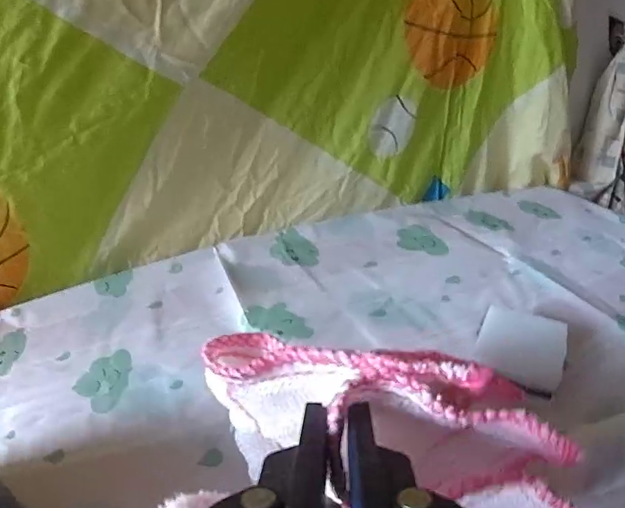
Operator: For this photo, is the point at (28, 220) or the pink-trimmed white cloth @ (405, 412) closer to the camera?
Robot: the pink-trimmed white cloth @ (405, 412)
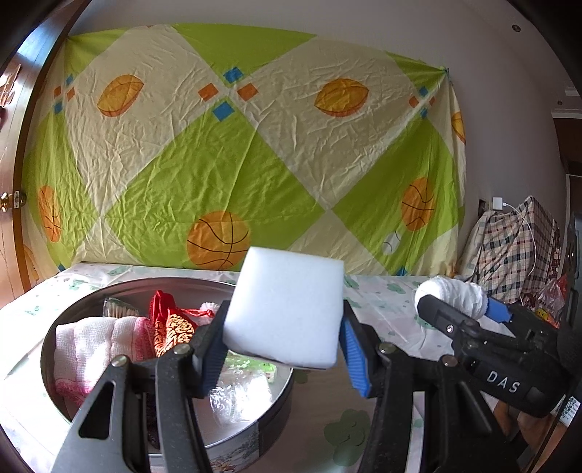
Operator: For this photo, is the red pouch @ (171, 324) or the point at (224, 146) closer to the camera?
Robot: the red pouch @ (171, 324)
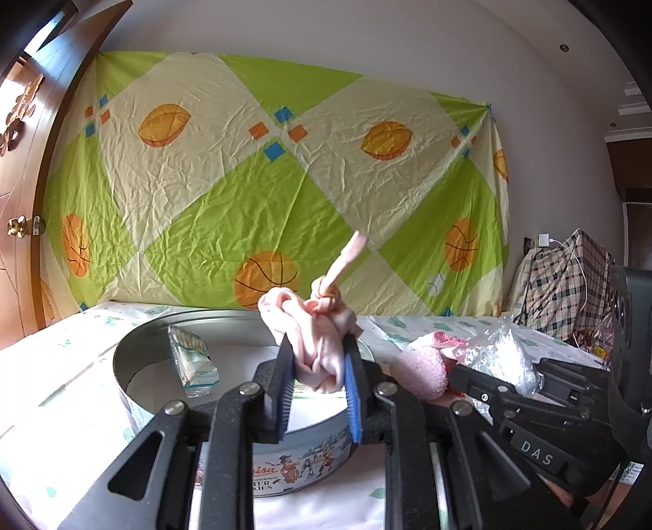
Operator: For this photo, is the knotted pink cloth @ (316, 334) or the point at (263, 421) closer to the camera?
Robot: the point at (263, 421)
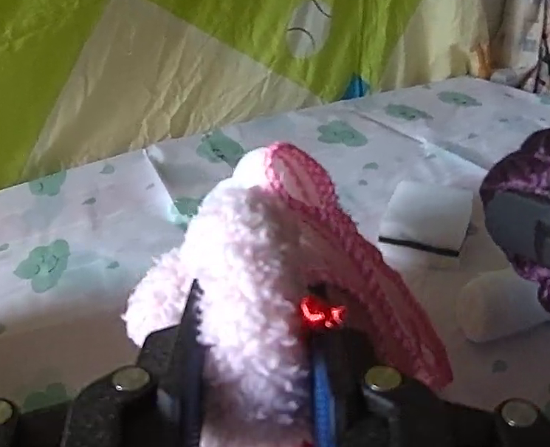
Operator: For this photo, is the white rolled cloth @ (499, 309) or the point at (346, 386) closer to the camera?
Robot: the point at (346, 386)
